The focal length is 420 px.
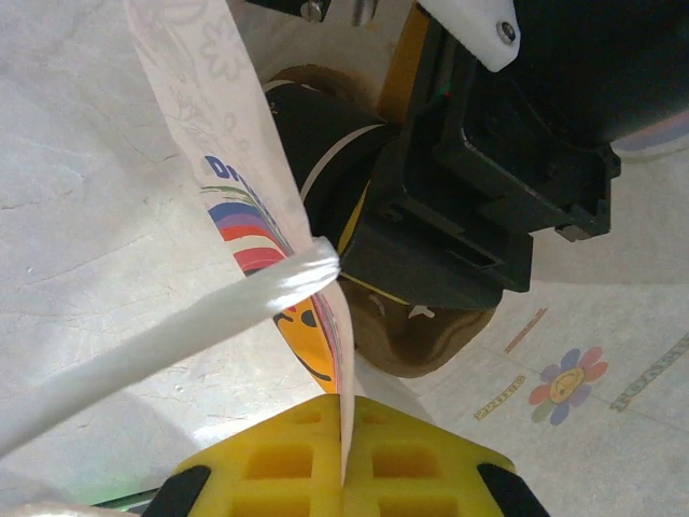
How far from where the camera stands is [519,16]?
0.10 meters

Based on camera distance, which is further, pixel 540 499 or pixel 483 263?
pixel 540 499

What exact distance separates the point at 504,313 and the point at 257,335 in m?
0.19

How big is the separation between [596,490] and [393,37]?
1.328 feet

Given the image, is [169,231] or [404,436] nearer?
[404,436]

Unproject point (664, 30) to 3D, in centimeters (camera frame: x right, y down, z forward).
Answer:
(6.8, -4.8, 8.8)

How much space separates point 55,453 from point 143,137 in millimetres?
226

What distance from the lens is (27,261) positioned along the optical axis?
0.931 ft

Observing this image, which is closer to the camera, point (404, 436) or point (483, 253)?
point (404, 436)

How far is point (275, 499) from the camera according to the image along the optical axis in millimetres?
58

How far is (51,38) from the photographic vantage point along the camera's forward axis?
287 millimetres

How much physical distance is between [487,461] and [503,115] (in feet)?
0.26

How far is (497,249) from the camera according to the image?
0.409ft

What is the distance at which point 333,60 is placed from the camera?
318 millimetres

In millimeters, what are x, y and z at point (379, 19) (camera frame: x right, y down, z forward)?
(32, -185, 324)

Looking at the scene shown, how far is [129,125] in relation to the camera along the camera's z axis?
295 mm

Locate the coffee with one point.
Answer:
(312, 140)

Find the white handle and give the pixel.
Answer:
(162, 334)

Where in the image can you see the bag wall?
[205, 97]

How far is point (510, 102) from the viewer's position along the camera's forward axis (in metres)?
0.11
